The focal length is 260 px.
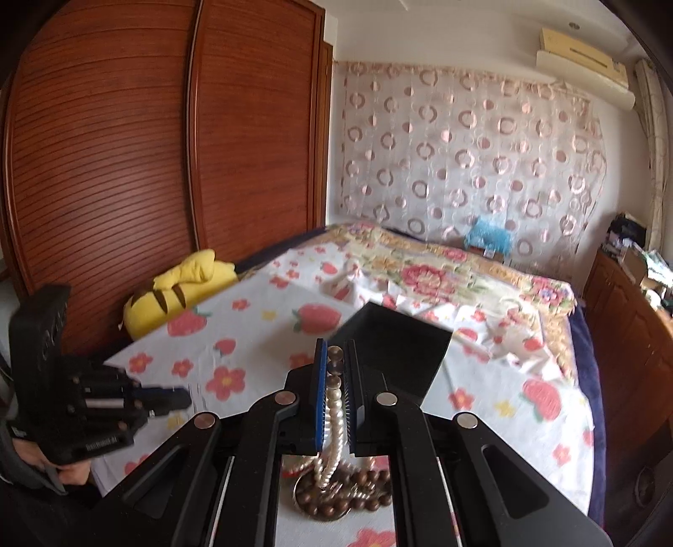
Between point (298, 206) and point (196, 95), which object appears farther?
point (298, 206)

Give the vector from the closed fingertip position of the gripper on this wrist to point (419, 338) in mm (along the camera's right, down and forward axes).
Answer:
(113, 37, 204)

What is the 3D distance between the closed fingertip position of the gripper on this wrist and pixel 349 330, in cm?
21.3

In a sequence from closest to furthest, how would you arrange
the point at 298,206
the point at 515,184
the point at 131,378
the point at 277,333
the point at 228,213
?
the point at 131,378 → the point at 277,333 → the point at 228,213 → the point at 298,206 → the point at 515,184

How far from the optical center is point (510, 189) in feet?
5.086

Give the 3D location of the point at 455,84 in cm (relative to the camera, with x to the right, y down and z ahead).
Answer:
(91.4, -151.9, 138.0)

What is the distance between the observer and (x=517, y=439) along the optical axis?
0.701 feet

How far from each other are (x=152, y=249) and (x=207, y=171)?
1.153 feet

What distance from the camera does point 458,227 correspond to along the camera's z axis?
1.915 metres

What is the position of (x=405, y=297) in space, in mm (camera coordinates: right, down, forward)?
(265, 53, 961)

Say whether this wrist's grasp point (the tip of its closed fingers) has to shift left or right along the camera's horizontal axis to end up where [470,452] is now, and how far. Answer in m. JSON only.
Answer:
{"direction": "right", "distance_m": 0.037}

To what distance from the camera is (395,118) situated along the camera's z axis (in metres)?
1.769

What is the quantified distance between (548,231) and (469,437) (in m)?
2.154

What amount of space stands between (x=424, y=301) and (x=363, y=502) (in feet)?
2.830

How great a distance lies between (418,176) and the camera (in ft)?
6.246

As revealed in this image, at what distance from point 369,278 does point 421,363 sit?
79.3cm

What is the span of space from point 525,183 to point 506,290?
1.072 meters

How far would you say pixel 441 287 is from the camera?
1068 millimetres

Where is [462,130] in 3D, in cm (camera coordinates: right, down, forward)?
(96.0, -116.0, 154.6)

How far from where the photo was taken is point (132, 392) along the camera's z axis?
0.151 metres

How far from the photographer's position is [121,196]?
23.25 inches

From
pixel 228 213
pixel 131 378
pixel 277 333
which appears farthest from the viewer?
pixel 228 213

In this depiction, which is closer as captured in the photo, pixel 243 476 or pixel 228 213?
pixel 243 476

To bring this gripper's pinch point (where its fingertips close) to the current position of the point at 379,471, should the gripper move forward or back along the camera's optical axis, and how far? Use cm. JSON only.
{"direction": "forward", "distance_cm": 6.9}

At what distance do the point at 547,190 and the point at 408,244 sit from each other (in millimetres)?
1259

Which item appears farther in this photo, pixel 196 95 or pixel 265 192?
pixel 265 192

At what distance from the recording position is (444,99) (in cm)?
148.8
